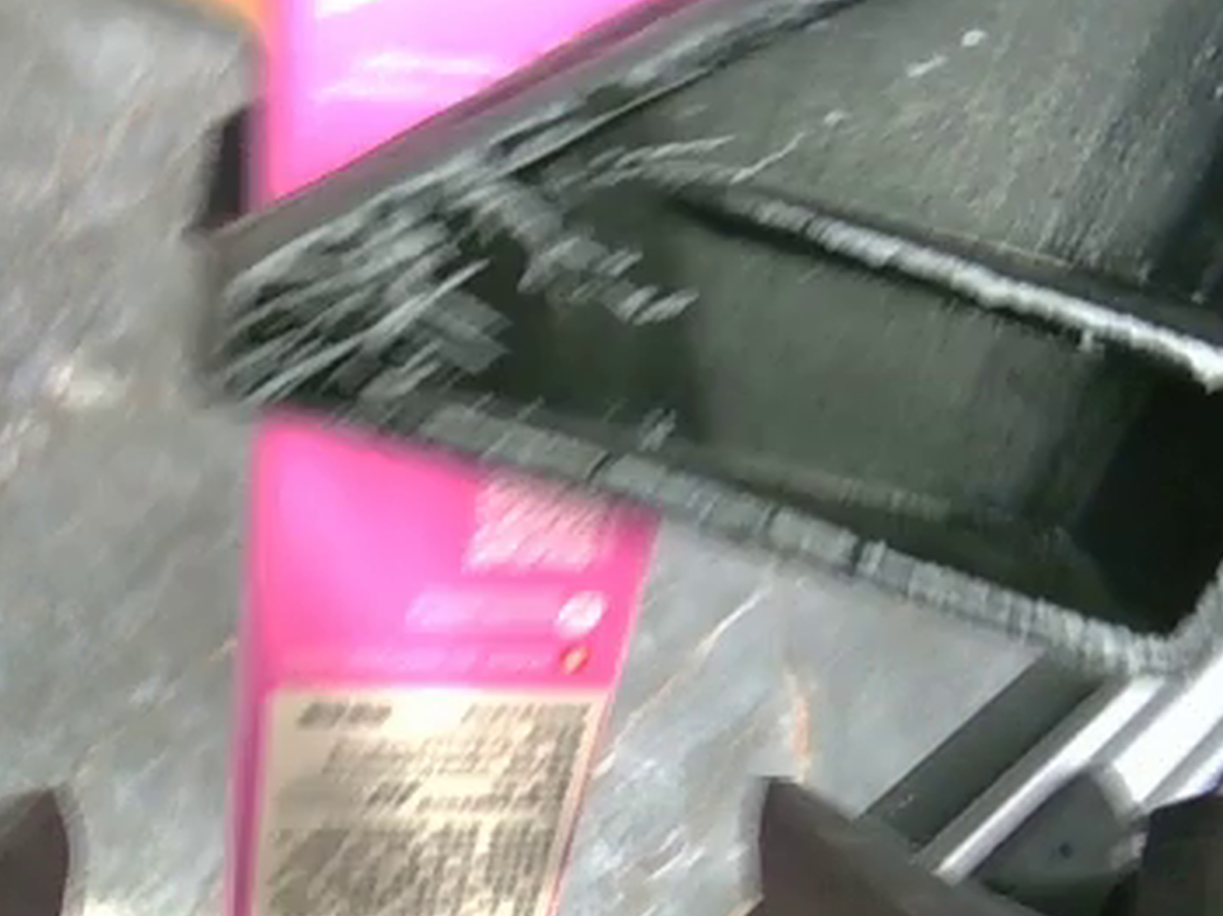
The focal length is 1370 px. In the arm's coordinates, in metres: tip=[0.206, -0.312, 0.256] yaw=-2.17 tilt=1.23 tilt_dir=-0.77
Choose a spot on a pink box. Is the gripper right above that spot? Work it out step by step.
Pink box: at (442, 610)
Spot straight below the gripper: (410, 822)
Offset right in the image ≈ -0.010 m, after correcting for the viewing angle (in raw pixels, the point is right of the landing spot)
Offset up in the image ≈ 0.014 m
Image right, in the arm's axes = (cos(yaw), sin(yaw)) = (cos(-2.17), sin(-2.17)) = (-0.564, -0.826)
Image up, in the arm's axes = (-sin(yaw), cos(yaw)) = (0.826, -0.564)
Move = offset right · image right + offset up · image up = -0.010 · (-0.564, -0.826) + 0.014 · (0.826, -0.564) = (0.017, 0.000) m
New position = tip + move = (0.206, -0.312) + (0.017, 0.000) = (0.223, -0.312) m
Length of the move = √(0.017² + 0.000²) = 0.017 m
Lined up (within 0.02 m)? 0.017 < 0.02, so yes
